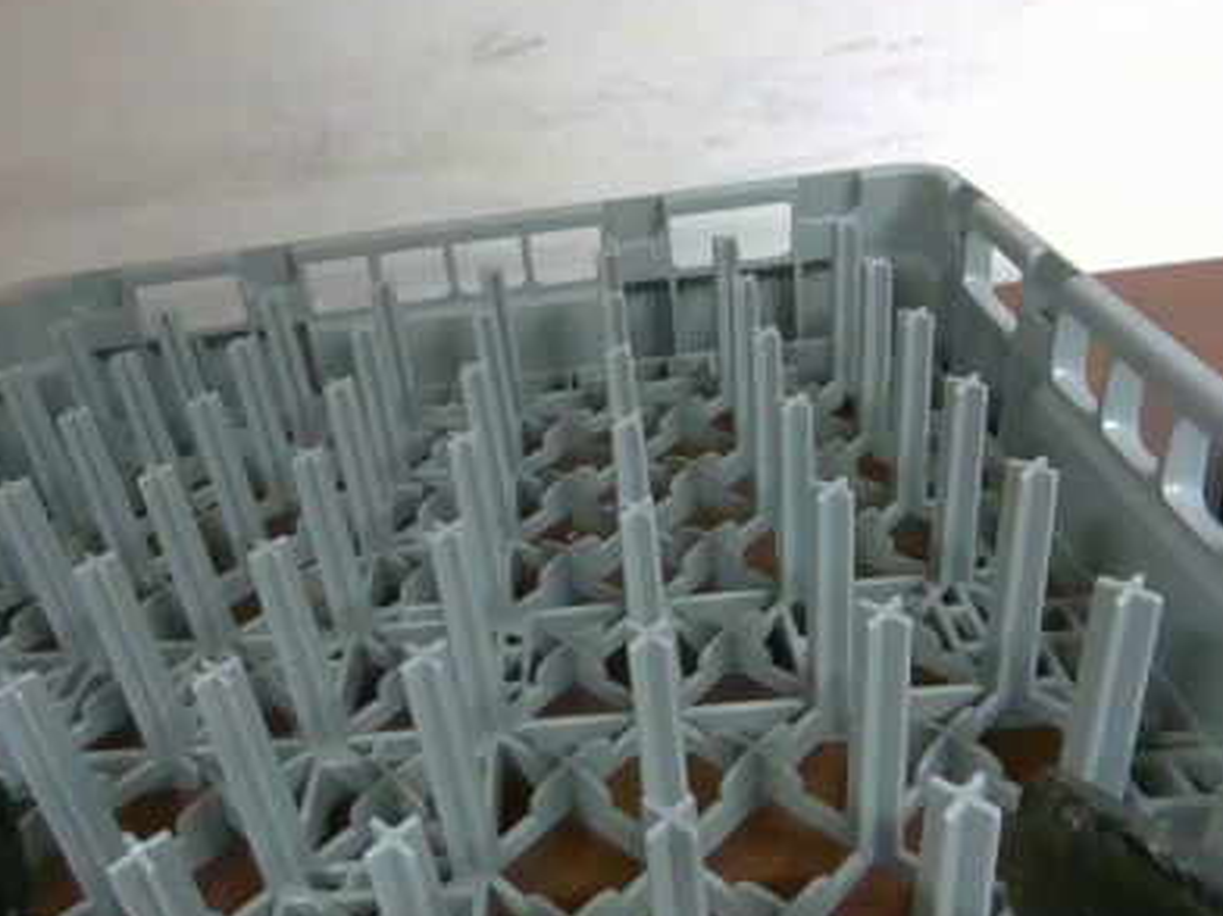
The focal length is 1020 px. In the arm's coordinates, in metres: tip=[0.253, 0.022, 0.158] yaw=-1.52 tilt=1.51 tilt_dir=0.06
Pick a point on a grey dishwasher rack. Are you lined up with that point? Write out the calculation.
Grey dishwasher rack: pixel (555, 561)
Where the gripper would land if lowered vertically: below the image
Error right in the image: about -0.010 m
Error up in the image: about 0.257 m
Image right, in the arm's axes = (cos(yaw), sin(yaw)) = (cos(-1.52), sin(-1.52)) = (0.051, -0.999)
Image up, in the arm's axes = (-sin(yaw), cos(yaw)) = (0.999, 0.051)
Move = error right * image right + error up * image up = -0.010 * (0.051, -0.999) + 0.257 * (0.999, 0.051) = (0.256, 0.023) m
New position = tip + move = (0.253, 0.022) + (0.256, 0.023) = (0.509, 0.045) m
Length of the move = sqrt(0.256^2 + 0.023^2) = 0.257 m
Lined up (within 0.02 m)? 0.257 >= 0.02, so no
